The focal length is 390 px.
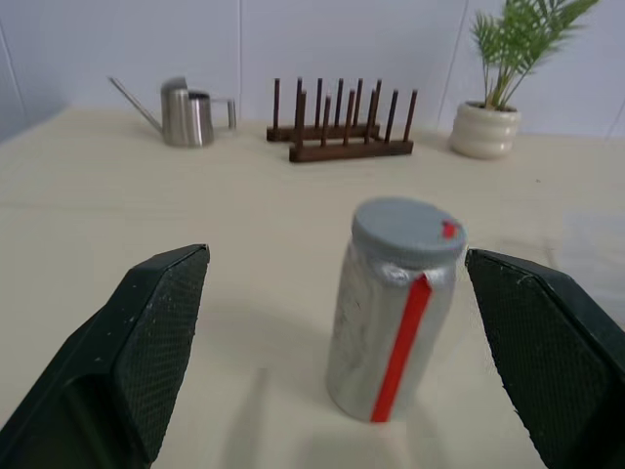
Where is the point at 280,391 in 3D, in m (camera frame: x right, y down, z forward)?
(-0.016, 0.079, 0.194)

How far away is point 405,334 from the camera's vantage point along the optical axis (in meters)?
0.158

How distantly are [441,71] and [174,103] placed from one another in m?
0.442

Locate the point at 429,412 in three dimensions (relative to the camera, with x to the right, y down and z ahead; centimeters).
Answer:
(5.7, 8.7, 18.7)

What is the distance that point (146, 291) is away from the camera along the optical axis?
0.230 ft

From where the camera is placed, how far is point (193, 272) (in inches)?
3.54

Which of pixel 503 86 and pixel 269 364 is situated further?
pixel 503 86

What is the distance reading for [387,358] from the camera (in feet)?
0.545

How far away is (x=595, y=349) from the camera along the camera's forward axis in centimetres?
6.1

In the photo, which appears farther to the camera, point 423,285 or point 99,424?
point 423,285

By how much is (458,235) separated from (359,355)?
0.068 metres

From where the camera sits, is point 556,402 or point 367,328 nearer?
point 556,402

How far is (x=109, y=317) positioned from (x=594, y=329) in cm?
8.1

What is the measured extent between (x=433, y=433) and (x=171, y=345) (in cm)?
15.0

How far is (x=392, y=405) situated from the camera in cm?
18.2

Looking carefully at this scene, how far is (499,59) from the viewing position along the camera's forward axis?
60.8 centimetres

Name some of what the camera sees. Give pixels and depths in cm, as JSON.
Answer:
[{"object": "lid", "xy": [407, 227], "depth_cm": 15.3}]

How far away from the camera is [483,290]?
0.093m
